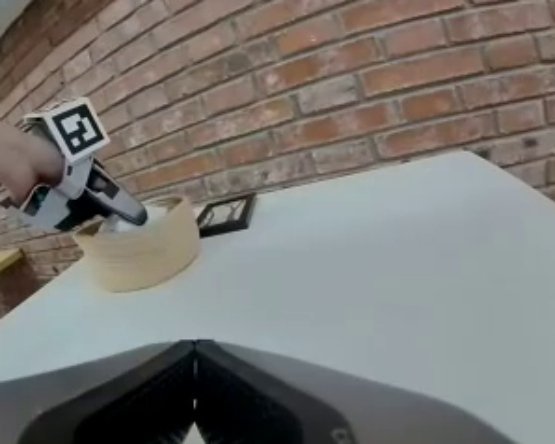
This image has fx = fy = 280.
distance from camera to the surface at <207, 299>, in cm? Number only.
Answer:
30
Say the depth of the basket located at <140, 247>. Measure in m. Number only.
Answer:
0.32
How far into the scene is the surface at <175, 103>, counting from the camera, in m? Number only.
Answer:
0.55
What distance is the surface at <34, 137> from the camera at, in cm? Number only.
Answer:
22
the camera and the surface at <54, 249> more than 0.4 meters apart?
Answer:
yes
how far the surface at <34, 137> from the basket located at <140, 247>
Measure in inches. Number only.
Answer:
7
